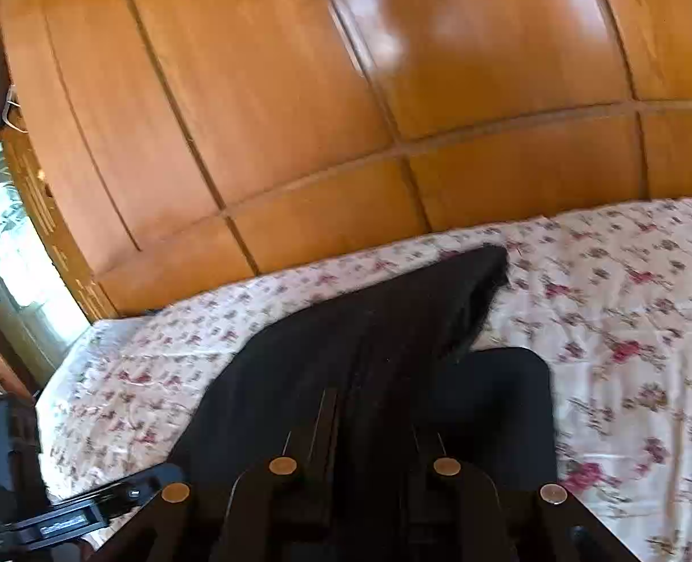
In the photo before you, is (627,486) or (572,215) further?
(572,215)

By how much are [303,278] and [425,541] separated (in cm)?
55.4

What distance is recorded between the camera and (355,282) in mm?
507

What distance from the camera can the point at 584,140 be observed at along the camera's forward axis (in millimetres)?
402

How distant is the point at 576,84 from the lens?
36.2 centimetres

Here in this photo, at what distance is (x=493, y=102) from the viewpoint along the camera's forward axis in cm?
42.8

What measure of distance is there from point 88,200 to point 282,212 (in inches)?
27.37

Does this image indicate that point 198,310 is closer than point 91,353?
Yes

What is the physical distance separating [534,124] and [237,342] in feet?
1.80

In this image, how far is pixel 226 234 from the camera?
732 mm

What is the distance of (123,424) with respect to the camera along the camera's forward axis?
1.386ft

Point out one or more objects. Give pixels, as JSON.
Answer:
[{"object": "pants", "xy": [375, 340]}, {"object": "glass panel", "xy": [5, 249]}]

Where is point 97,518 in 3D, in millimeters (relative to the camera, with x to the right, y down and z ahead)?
(-140, 127, 122)

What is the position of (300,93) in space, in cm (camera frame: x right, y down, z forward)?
(-7.6, -30.7, 51.4)

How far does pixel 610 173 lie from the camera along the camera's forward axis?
16.05 inches

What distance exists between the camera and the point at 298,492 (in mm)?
68

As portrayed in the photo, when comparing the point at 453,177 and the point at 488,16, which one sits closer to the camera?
the point at 488,16

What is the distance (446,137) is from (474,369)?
38.7 centimetres
